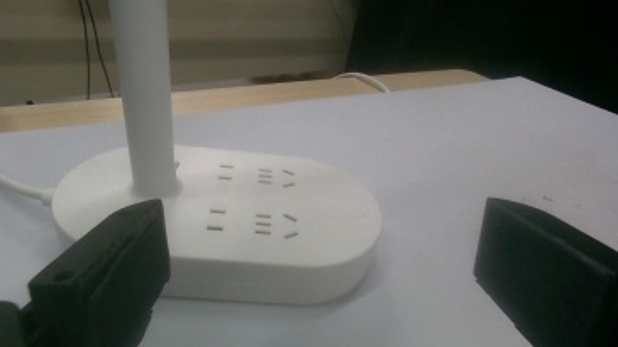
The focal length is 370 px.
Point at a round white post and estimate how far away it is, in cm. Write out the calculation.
Pixel: (137, 7)
Edges: (122, 94), (170, 91)
Size in pixels = sqrt((170 - 122)^2 + (94 - 91)^2) = 48 px
Actual size: about 2.0 cm
Distance = focal length * actual size / size in pixels = 370 * 2.0 / 48 = 15.4 cm
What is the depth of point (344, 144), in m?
0.335
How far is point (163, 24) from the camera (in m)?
0.153
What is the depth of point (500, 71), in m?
1.114
